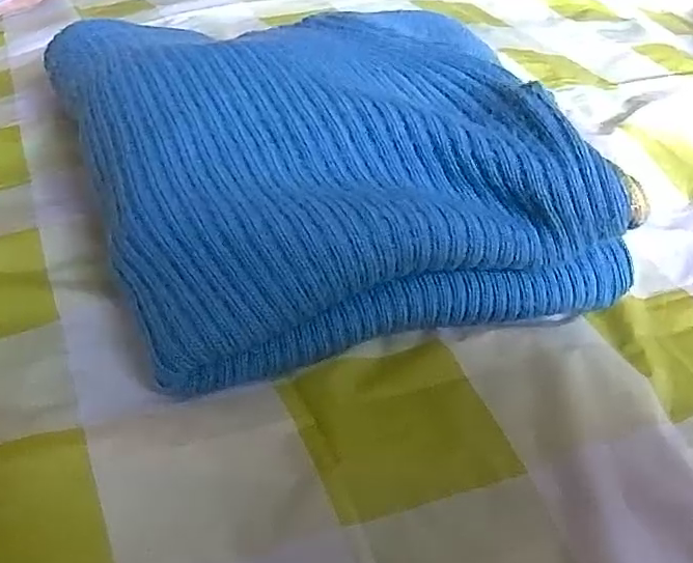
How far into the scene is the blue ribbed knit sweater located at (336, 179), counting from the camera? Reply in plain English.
Looks like 246 mm.
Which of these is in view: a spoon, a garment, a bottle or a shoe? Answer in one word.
Garment
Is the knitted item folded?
Yes, the knitted item is folded.
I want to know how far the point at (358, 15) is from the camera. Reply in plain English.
Around 361 mm.
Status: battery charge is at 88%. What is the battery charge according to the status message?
The battery charge is at 88%.
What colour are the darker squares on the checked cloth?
The darker squares are yellow-green.
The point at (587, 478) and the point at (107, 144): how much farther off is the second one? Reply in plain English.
It's 58 mm deeper.
